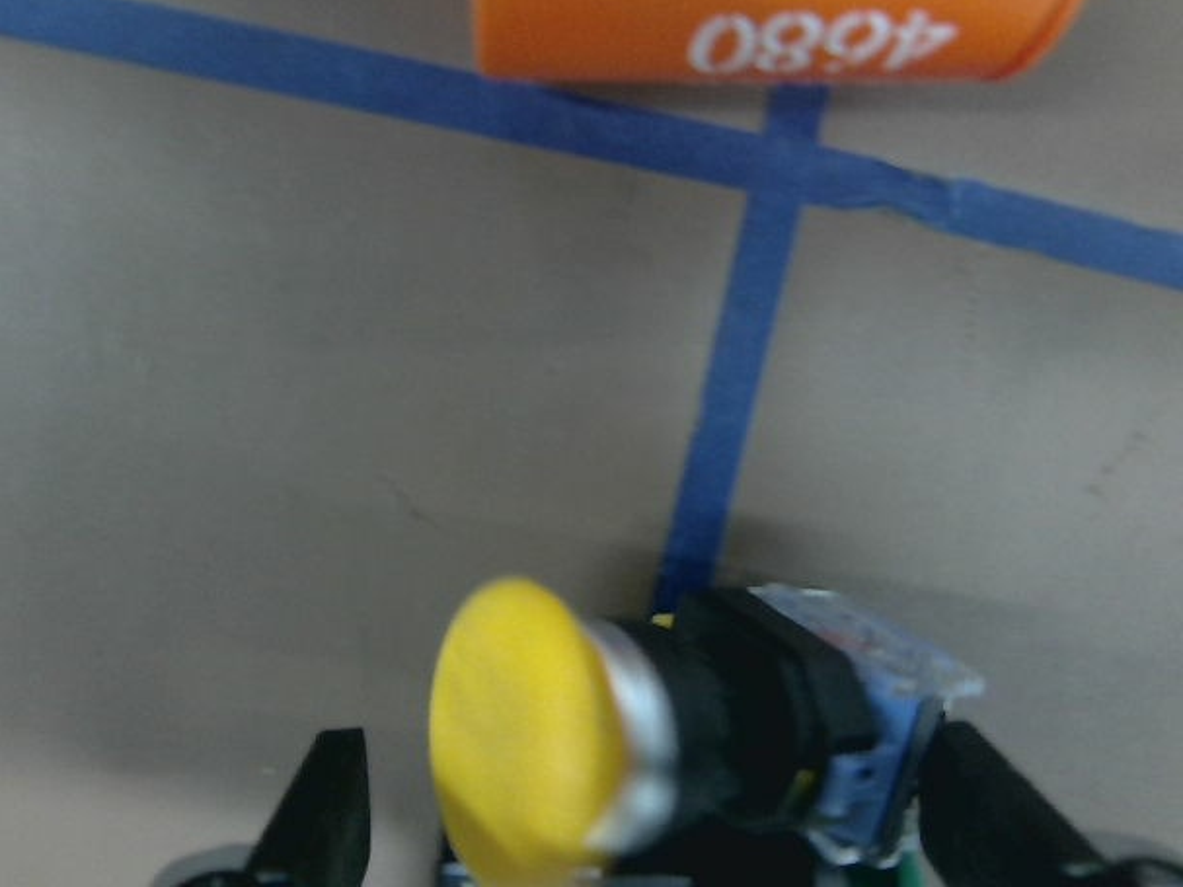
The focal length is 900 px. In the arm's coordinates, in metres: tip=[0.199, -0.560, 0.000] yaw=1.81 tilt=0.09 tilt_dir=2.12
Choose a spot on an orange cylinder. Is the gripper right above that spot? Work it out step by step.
Orange cylinder: pixel (562, 14)
Going straight down, the gripper lands at: (634, 746)
Gap right in the picture ≈ -0.012 m
Gap up in the picture ≈ 0.115 m
Picture right, in the arm's axes = (cos(yaw), sin(yaw)) = (cos(1.81), sin(1.81)) = (-0.237, 0.972)
Picture up, in the arm's axes = (-sin(yaw), cos(yaw)) = (-0.972, -0.237)
Move = gap right * picture right + gap up * picture up = -0.012 * (-0.237, 0.972) + 0.115 * (-0.972, -0.237) = (-0.109, -0.039) m
New position = tip + move = (0.199, -0.560) + (-0.109, -0.039) = (0.090, -0.599) m
Length of the move = sqrt((-0.109)^2 + (-0.039)^2) = 0.116 m
Lined up (within 0.02 m)? 0.116 >= 0.02, so no
